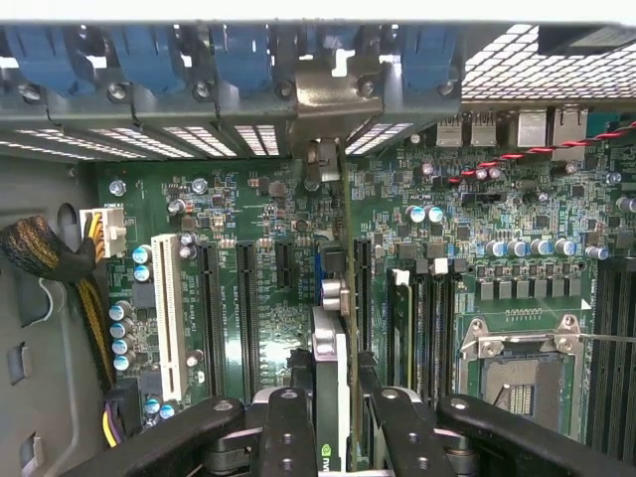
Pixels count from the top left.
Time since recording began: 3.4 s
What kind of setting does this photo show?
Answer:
It shows the inside of an open metal computer case.
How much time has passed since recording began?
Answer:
3.4 seconds have passed since recording began.
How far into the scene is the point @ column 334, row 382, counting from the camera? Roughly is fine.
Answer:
Approximately 13 centimeters.
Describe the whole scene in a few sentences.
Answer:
The camera looks into an open computer case with a large green circuit board full of slots, capacitors and connectors. A black gripper reaches in from the bottom and is at an upright card in the middle. Bundled cables run along the left side, and a twisted red and black wire crosses the upper right.
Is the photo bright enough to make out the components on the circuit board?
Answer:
Yes, the scene is well lit and the board's components are easy to make out.
